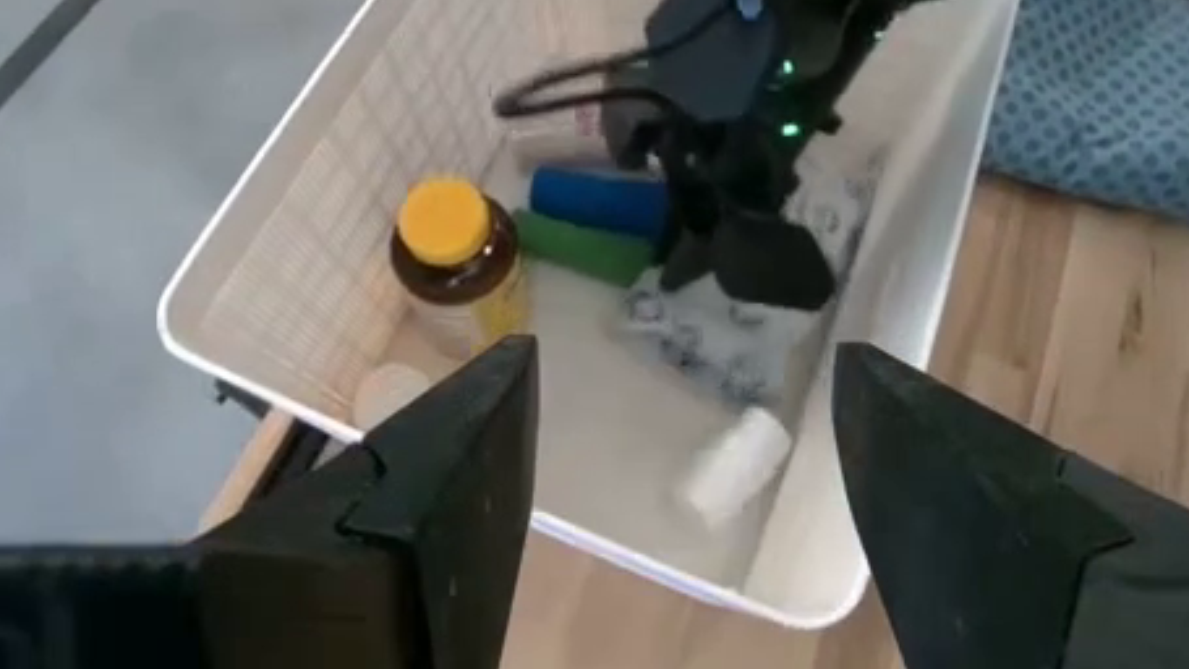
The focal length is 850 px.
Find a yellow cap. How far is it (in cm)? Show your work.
Position in the image: (440, 218)
Opposite edges: (398, 222), (489, 222)
Span in the image = 489 - 398 = 91 px
Physical span ≈ 4.9 cm
Distance from the camera = focal length · physical span / span in the image = 850 · 4.9 / 91 = 45.8 cm
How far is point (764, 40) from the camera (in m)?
0.342
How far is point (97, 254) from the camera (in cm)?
149.7
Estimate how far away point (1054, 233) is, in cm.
60.7
